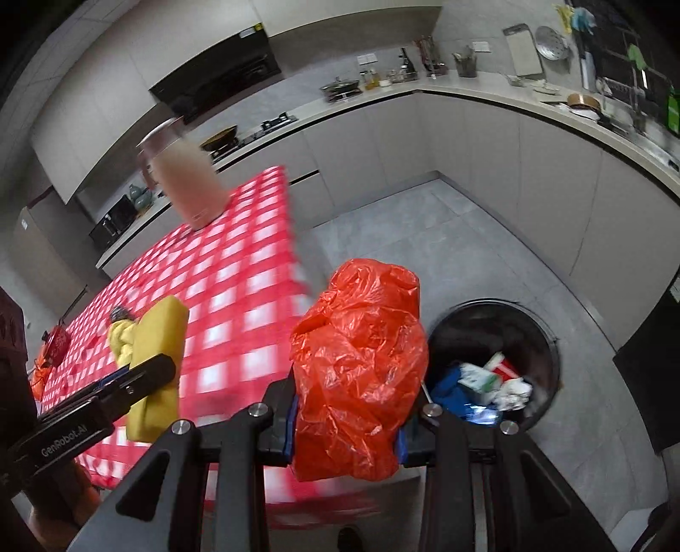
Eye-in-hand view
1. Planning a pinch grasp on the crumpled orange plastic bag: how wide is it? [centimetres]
4.8 centimetres
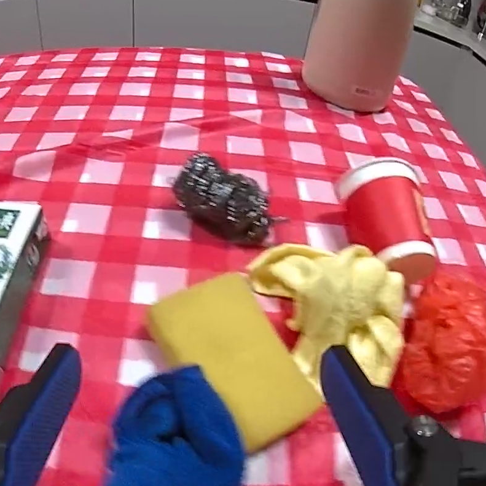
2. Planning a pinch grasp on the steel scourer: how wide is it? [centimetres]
4.7 centimetres
